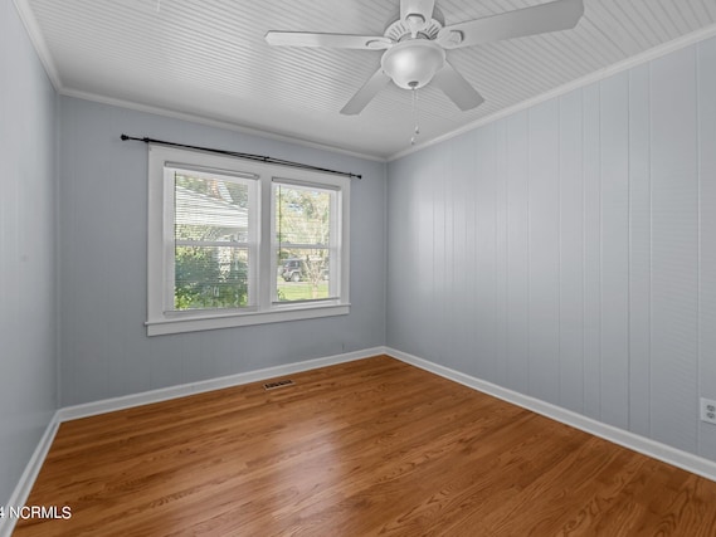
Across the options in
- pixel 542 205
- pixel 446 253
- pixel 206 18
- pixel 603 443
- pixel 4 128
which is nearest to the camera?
pixel 4 128

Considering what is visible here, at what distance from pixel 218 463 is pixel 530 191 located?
303cm

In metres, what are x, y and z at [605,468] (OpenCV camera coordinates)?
(1.49, 1.20, 1.99)

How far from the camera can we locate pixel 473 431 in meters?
2.44

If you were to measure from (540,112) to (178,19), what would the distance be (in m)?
2.62

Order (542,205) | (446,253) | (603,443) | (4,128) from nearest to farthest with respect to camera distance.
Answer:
(4,128) → (603,443) → (542,205) → (446,253)

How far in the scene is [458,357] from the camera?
11.3ft

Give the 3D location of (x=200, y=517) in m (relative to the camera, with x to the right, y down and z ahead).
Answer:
(-0.76, 1.20, 1.62)

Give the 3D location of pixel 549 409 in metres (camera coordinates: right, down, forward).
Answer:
(1.53, 1.13, 2.66)

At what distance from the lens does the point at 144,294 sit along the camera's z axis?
2885 millimetres

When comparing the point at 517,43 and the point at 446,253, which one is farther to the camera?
the point at 446,253

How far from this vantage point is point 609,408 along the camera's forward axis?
2323mm

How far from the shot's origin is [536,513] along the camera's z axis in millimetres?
1649

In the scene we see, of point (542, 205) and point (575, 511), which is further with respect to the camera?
point (542, 205)

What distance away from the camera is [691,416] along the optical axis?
77.6 inches

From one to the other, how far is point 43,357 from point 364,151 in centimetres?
349

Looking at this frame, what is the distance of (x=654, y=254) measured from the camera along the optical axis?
211 cm

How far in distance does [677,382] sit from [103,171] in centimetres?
432

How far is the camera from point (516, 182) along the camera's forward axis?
2877 millimetres

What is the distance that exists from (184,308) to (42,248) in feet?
3.75

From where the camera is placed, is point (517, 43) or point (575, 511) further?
point (517, 43)

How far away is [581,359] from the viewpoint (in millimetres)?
2480

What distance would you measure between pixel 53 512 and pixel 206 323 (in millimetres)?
1659
